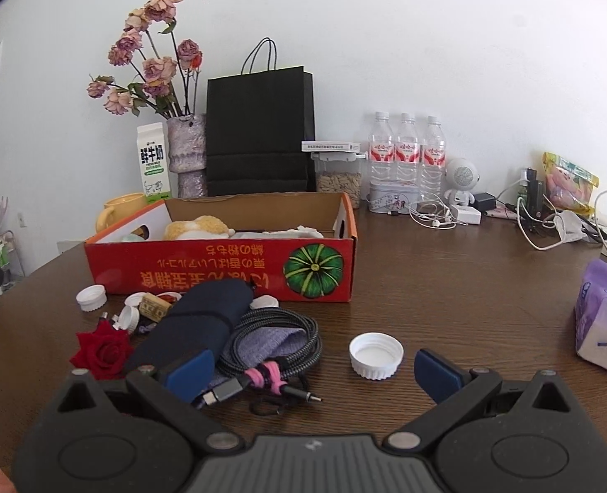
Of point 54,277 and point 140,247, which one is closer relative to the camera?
point 140,247

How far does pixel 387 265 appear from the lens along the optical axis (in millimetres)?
401

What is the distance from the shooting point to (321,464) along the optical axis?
4.5cm

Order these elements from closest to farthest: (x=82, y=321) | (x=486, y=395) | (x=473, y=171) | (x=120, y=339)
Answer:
1. (x=486, y=395)
2. (x=120, y=339)
3. (x=82, y=321)
4. (x=473, y=171)

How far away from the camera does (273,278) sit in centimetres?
30.9

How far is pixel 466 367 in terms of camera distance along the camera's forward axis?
0.213m

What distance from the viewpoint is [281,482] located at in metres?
0.041

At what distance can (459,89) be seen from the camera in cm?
62.7

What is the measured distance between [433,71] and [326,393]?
0.754 metres

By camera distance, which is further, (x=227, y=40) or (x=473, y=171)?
(x=227, y=40)

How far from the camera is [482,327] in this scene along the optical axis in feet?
0.859

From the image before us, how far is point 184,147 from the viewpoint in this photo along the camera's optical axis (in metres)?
0.710

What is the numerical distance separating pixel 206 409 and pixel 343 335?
0.136 meters

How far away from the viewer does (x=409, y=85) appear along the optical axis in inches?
25.81

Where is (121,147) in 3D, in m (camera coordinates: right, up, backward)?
(-0.619, 0.351, -0.886)

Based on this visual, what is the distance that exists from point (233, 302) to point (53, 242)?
1.475m

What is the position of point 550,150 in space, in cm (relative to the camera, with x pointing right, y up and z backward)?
(65.6, 28.2, -60.5)

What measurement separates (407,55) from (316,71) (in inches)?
9.08

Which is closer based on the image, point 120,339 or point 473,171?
point 120,339

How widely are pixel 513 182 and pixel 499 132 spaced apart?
139 millimetres

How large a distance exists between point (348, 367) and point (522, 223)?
0.632 meters

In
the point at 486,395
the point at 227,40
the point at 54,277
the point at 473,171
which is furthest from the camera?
the point at 227,40

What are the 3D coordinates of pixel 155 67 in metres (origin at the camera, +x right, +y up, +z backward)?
(-0.332, 0.410, -0.552)
